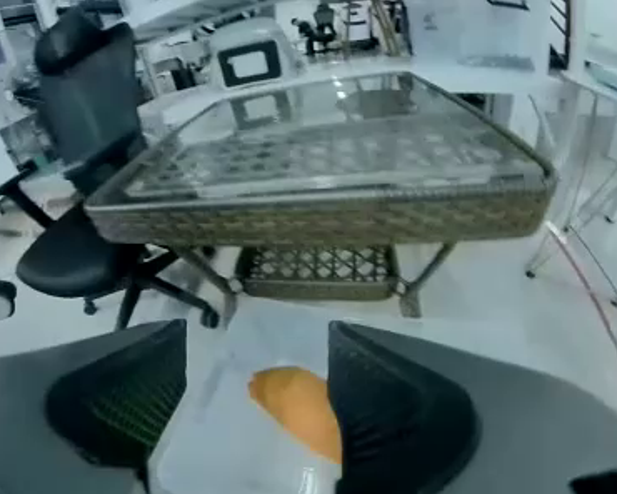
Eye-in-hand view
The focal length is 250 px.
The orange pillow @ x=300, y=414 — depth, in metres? 0.506 m
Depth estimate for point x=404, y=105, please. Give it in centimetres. 40.8 cm
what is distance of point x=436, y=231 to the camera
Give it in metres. 0.244 m
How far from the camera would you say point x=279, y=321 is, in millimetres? 584 mm
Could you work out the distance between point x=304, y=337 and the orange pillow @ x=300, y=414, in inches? 6.7 in
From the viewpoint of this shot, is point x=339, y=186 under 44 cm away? yep
